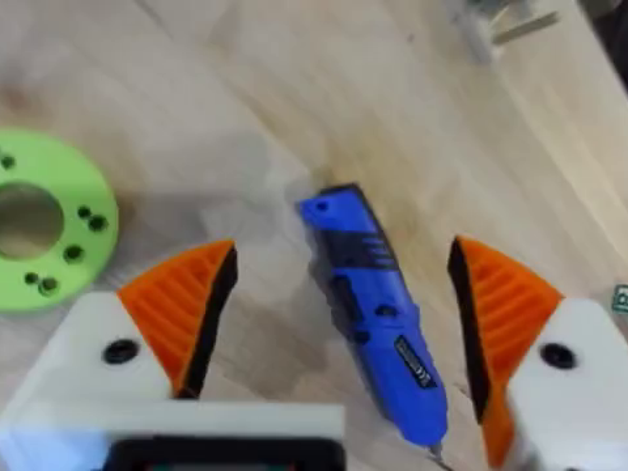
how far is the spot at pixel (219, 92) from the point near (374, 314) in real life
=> About 17.4 cm apart.
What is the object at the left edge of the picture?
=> It is a flat, light green ring with small holes in it.
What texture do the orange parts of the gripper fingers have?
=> Ridged, with parallel ribs
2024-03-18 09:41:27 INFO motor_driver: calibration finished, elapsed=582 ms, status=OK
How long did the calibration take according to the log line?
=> 582 ms
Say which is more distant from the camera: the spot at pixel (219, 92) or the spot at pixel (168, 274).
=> Farther: the spot at pixel (219, 92)
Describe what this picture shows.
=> A gripper with orange and white fingers is held over a wooden surface with a blue and black handheld tool and a green ring on it.
